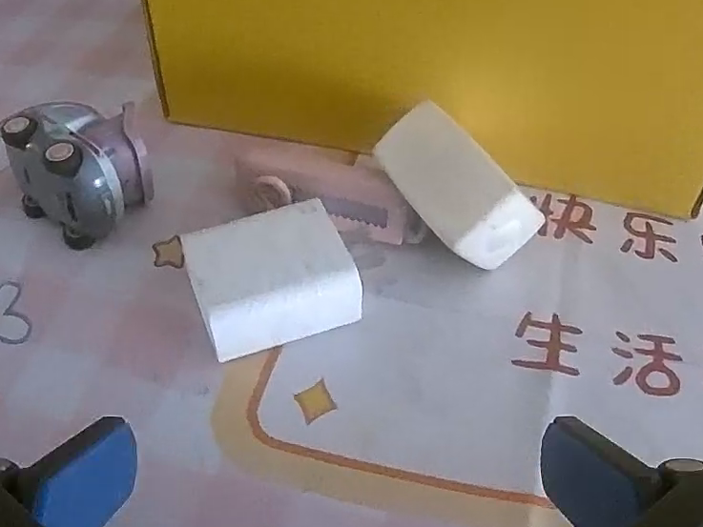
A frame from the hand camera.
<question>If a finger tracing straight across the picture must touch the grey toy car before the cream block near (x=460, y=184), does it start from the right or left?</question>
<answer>left</answer>
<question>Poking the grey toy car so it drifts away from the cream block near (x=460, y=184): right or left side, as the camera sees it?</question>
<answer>right</answer>
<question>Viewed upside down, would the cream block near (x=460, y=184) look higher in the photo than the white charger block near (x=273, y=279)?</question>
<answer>no</answer>
